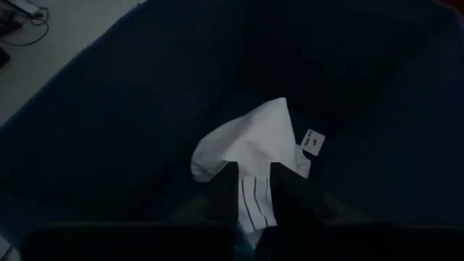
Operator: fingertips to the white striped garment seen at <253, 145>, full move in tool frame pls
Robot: 1.7 centimetres to the right / 7.6 centimetres down / 21.3 centimetres forward
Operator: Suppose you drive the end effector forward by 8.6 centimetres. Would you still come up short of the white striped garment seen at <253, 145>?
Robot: yes
